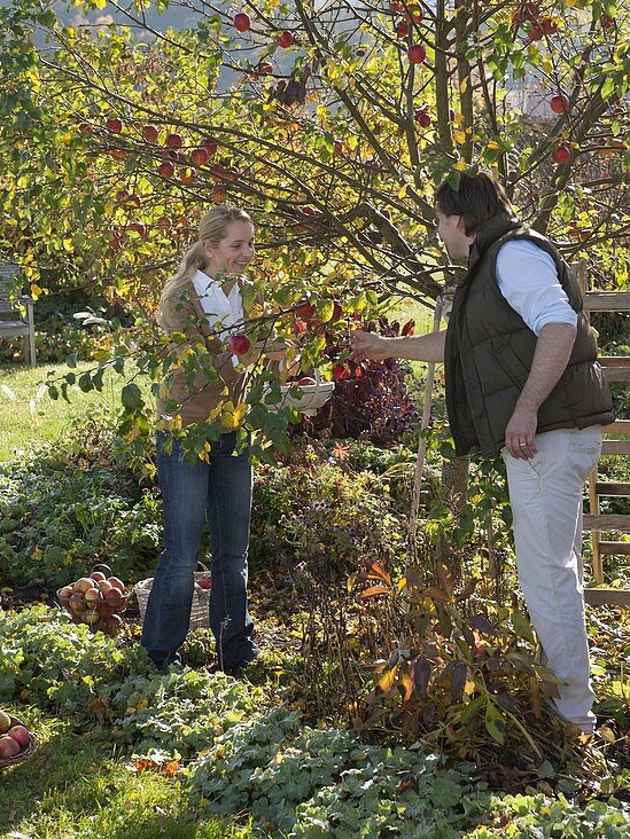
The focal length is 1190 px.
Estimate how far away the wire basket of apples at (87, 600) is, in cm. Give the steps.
Edges: (72, 582), (117, 633)
Real span ≈ 27.7 cm
Span in the image = √((117 − 72)² + (633 − 582)²) = 68 px
Depth = focal length × real span / span in the image = 1190 × 27.7 / 68 = 484.8 cm
